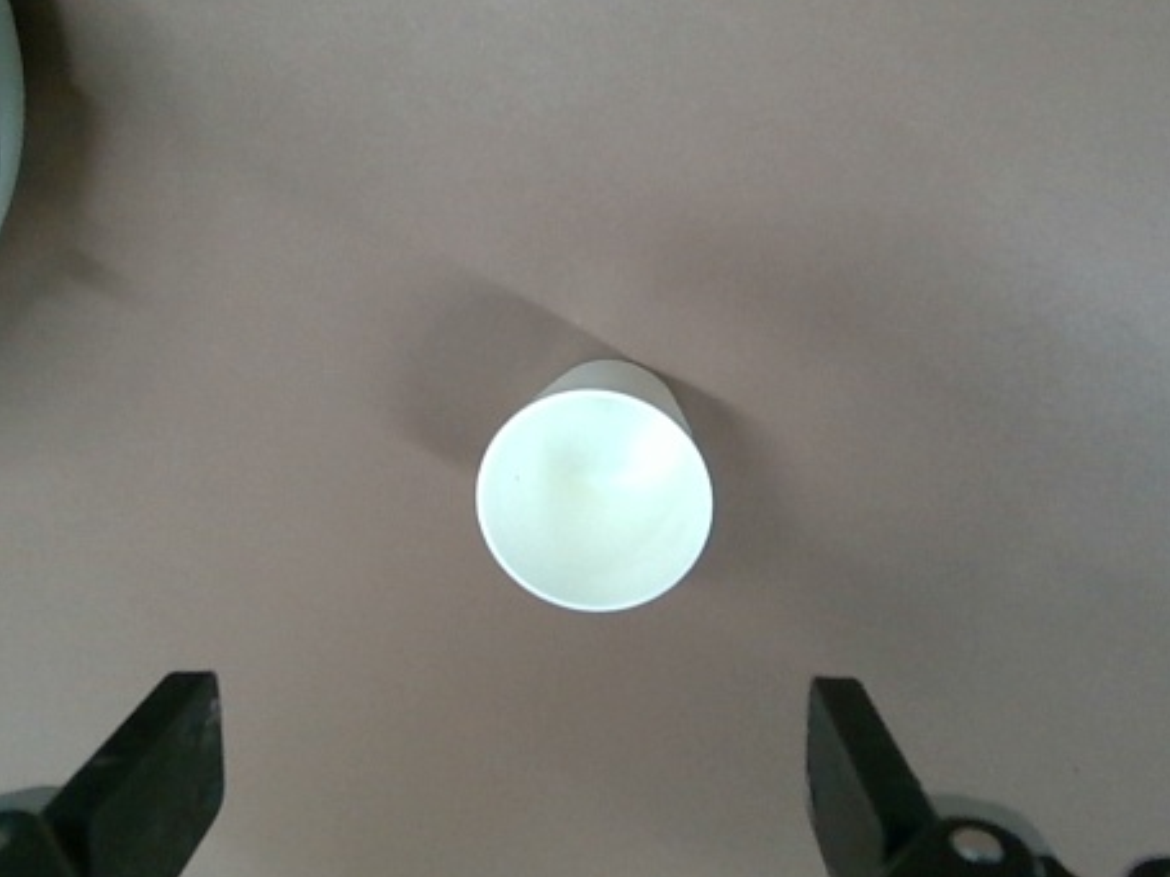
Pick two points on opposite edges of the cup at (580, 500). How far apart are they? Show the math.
True size ≈ 7.5 cm
Opposite edges: (488, 547), (693, 444)
Size in the image = √((693 − 488)² + (547 − 444)²) = 229 px
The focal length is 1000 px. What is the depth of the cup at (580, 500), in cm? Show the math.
Distance from the camera = focal length × true size / size in the image = 1000 × 7.5 / 229 = 32.8 cm
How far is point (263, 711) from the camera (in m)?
0.454
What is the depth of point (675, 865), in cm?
45.1
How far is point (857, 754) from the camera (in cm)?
12.5
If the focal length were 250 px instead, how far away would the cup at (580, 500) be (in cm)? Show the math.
Distance from the camera = focal length × true size / size in the image = 250 × 7.5 / 229 = 8.2 cm
